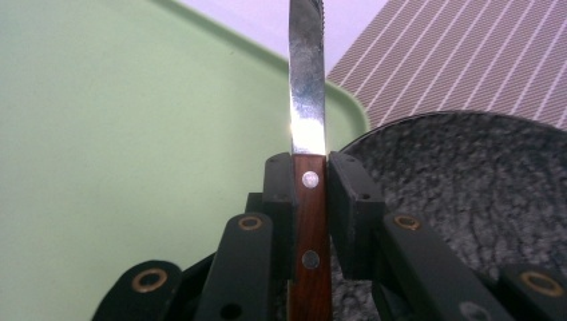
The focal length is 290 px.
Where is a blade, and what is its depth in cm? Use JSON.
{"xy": [304, 111], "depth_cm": 10.1}
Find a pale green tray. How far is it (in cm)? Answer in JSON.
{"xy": [145, 118], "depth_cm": 20.8}
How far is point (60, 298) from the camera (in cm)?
17.0
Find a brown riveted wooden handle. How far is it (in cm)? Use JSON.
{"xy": [309, 286], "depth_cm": 8.7}
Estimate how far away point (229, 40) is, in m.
0.222
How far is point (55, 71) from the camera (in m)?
0.232
